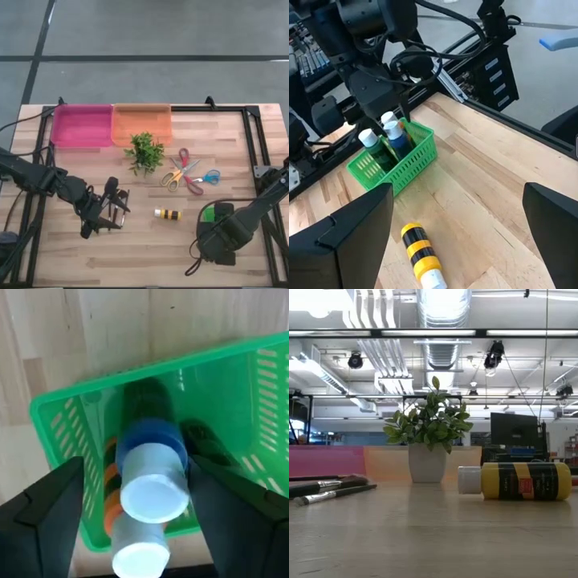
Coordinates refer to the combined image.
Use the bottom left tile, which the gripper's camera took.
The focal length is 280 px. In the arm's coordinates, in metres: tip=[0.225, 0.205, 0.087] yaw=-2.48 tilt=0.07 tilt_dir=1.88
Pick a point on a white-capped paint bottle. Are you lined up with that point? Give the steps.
White-capped paint bottle: at (153, 492)
Spot straight below the gripper: (141, 472)
Gap right in the picture ≈ 0.004 m
Gap up in the picture ≈ -0.004 m
Picture right, in the arm's axes = (cos(yaw), sin(yaw)) = (cos(-2.48), sin(-2.48)) = (-0.789, -0.614)
Picture up, in the arm's axes = (-sin(yaw), cos(yaw)) = (0.614, -0.789)
Move = gap right × picture right + gap up × picture up = 0.004 × (-0.789, -0.614) + (-0.004) × (0.614, -0.789) = (-0.006, 0.001) m
New position = tip + move = (0.225, 0.205) + (-0.006, 0.001) = (0.219, 0.206) m
Distance to move = √((-0.006)² + 0.001²) = 0.006 m
Lined up (within 0.02 m)? 0.006 < 0.02, so yes
